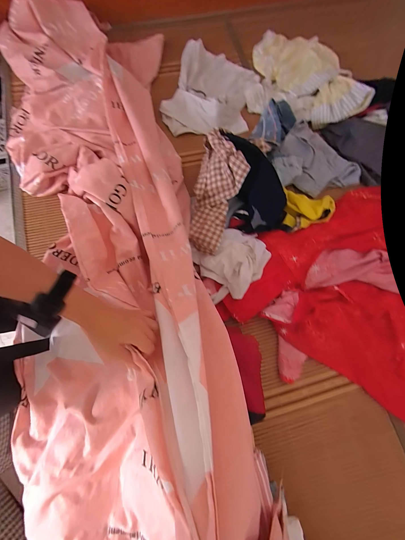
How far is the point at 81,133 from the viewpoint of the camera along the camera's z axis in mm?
710

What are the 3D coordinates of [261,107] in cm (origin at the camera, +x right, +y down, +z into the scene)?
(20.5, -56.2, 78.5)

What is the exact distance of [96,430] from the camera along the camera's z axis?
0.454 meters

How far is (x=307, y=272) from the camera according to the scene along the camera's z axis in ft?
2.006

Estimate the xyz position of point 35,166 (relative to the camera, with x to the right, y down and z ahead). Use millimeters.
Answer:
(-481, -297, 654)

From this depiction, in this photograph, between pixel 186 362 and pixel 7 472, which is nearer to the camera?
pixel 186 362

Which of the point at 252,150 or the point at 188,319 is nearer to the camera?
the point at 188,319

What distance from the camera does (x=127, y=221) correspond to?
574 millimetres

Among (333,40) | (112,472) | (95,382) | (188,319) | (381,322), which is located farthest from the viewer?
(333,40)

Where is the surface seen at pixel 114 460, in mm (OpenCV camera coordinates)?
(-171, 370, 442)

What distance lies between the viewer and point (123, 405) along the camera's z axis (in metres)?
0.462

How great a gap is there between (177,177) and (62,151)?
0.341 meters

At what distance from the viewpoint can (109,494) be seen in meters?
0.445

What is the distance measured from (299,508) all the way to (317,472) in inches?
3.61

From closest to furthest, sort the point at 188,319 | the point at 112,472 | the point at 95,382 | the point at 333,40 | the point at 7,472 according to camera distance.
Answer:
the point at 188,319 → the point at 112,472 → the point at 95,382 → the point at 7,472 → the point at 333,40

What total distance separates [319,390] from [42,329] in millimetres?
656

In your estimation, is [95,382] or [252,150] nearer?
[95,382]

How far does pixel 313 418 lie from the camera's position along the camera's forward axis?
1.931 ft

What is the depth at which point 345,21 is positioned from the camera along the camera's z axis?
1.005 m

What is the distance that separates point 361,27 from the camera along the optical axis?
102.0cm

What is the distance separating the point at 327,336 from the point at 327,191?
466 mm

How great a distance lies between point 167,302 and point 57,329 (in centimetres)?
36.3

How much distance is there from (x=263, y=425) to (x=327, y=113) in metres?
0.976
